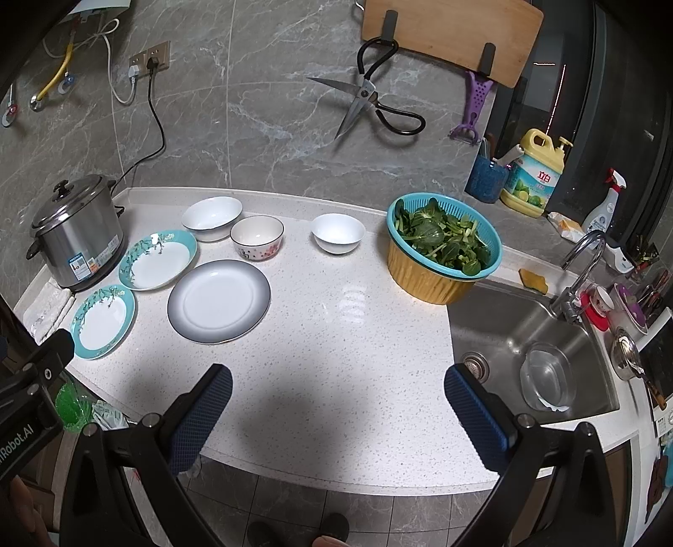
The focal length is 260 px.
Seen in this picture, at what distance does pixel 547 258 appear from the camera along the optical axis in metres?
0.75

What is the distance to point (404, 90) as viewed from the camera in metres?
0.48

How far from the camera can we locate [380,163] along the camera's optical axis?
646 mm

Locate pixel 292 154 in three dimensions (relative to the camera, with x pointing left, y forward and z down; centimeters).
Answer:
(12.9, 65.6, -38.9)

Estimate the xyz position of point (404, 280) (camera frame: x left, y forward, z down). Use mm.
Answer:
(-162, 613, -26)

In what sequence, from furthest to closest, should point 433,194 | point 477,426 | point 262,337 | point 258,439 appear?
point 433,194 > point 262,337 > point 258,439 > point 477,426

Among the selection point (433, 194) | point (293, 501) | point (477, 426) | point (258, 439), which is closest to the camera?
point (477, 426)

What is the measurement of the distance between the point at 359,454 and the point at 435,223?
48.2cm

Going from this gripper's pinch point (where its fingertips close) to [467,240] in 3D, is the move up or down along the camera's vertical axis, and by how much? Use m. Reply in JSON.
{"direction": "up", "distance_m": 0.146}

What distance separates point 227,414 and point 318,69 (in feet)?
2.57

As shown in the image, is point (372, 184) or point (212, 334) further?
point (372, 184)

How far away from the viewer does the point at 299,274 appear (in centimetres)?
62.3

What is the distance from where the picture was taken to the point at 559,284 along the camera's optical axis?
30.46 inches

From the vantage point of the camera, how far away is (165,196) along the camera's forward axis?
2.500ft

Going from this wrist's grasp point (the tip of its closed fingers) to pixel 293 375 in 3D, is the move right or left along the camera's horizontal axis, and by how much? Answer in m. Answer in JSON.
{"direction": "left", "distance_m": 0.082}

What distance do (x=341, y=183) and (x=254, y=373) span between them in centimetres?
56.0

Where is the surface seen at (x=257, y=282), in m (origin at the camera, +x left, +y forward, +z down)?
(0.185, 0.573, -0.020)

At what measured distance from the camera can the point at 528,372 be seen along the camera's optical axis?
2.426ft

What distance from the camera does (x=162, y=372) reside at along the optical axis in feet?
1.31

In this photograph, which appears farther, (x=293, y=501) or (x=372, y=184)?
(x=293, y=501)

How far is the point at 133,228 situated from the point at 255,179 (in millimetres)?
479

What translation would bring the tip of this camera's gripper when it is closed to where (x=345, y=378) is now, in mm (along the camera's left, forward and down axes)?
(-14, 328, 124)

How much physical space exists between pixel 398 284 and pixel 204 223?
1.988 feet

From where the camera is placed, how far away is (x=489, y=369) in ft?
2.71

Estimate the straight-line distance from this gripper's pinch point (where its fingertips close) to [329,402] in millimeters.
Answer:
332

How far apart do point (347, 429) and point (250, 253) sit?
1.462ft

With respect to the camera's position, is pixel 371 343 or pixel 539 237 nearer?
pixel 371 343
